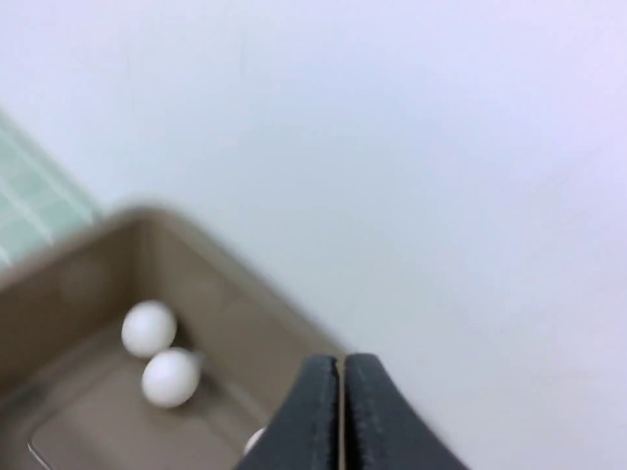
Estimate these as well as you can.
Input: What width must the gripper clear to close on the white ball located at (150, 325)?
a. 1.8 centimeters b. 3.8 centimeters
Output: b
Input: Find the depth of the box.
a. 37.1 centimeters b. 9.9 centimeters c. 19.1 centimeters d. 5.1 centimeters
Output: a
Input: Estimate how far from the lens the white ball located at (150, 325) is.
a. 40.2 centimeters b. 20.1 centimeters
Output: a
